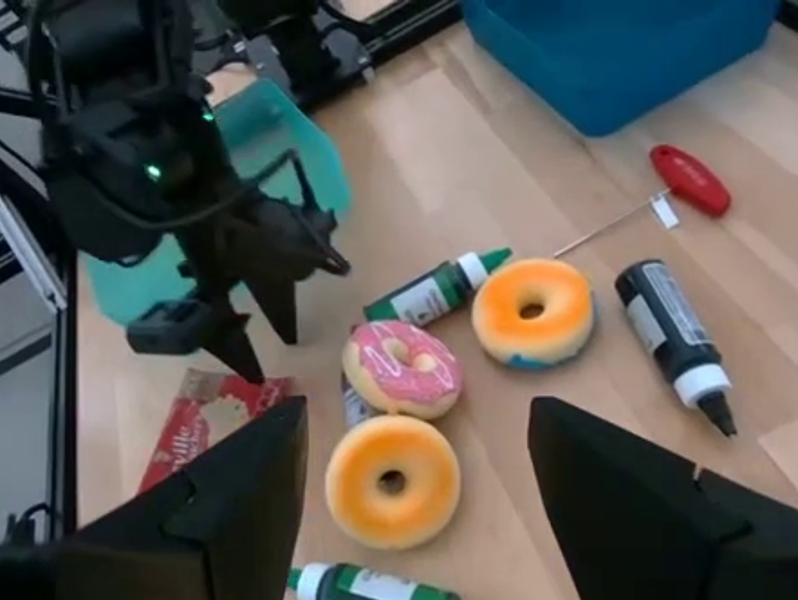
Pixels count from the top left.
1. How much jaw opening does the pink-iced donut require? I need it in cm. No need to be exact. Tell me briefly.
Somewhere near 8 cm.
2. Estimate how far from the lens the green bottle at pixel (x=436, y=291) is. I need it in cm. No need to be exact. Tell me briefly.
Approximately 44 cm.
